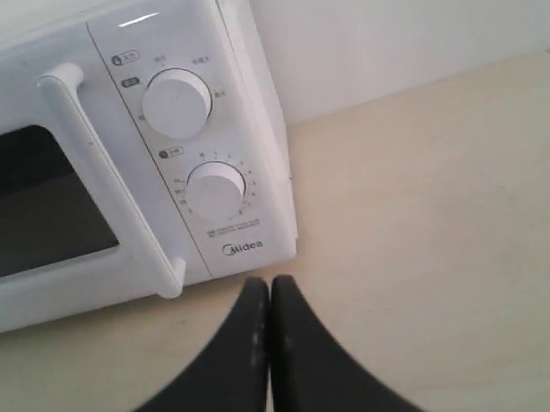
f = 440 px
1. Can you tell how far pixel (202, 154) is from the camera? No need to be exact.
33 cm
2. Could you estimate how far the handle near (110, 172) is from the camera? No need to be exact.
30 cm
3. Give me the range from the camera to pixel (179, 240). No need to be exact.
37 cm
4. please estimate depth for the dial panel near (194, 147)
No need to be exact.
32 cm
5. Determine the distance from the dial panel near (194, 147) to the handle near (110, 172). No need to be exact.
6 cm
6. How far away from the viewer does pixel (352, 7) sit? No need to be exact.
59 cm
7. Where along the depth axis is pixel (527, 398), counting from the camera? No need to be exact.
26 cm
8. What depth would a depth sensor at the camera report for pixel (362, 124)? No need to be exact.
62 cm
